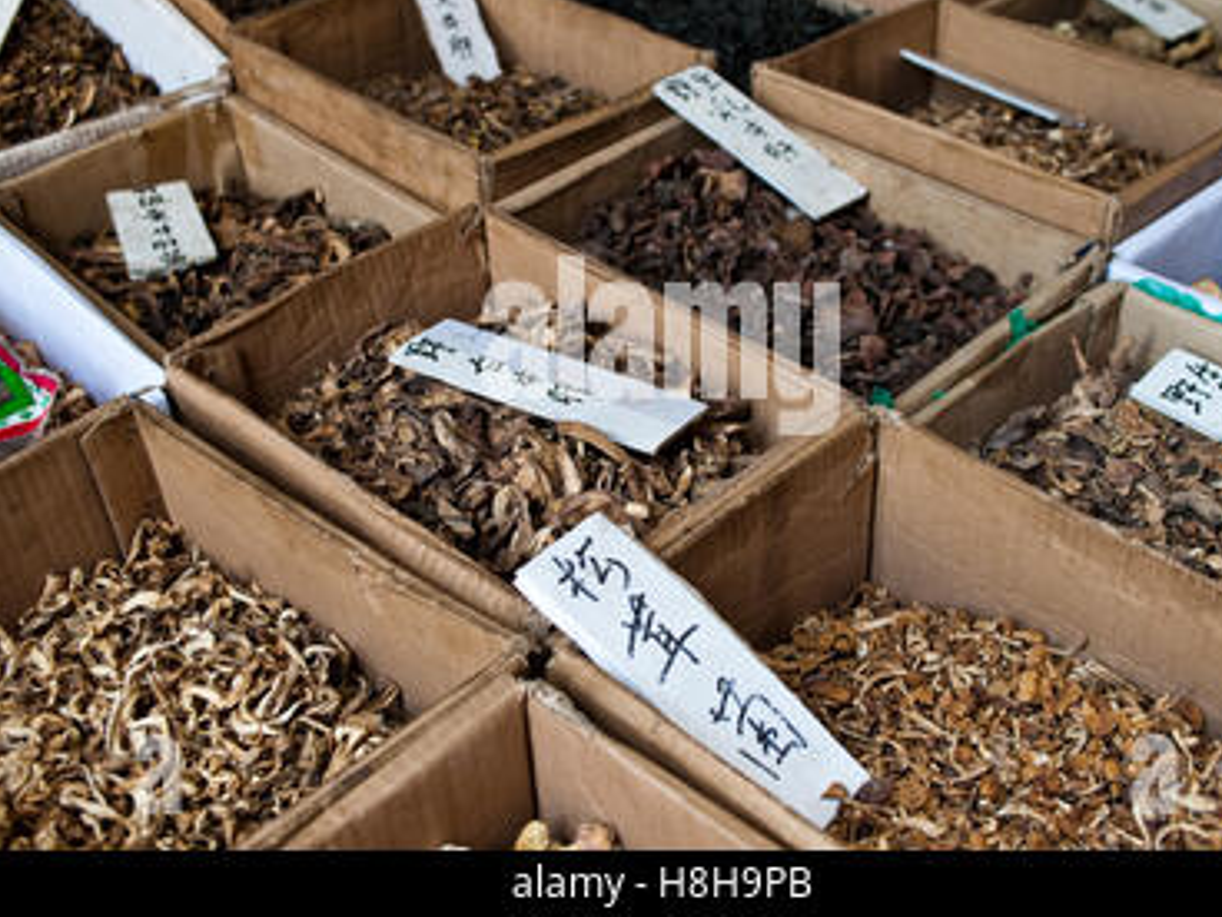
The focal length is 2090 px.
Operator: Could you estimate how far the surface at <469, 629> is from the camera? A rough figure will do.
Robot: Depth: 101 centimetres.
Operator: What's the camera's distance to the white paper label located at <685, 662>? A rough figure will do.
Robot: Maybe 100 centimetres.
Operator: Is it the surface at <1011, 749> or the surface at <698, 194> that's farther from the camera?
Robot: The surface at <698, 194> is further away.
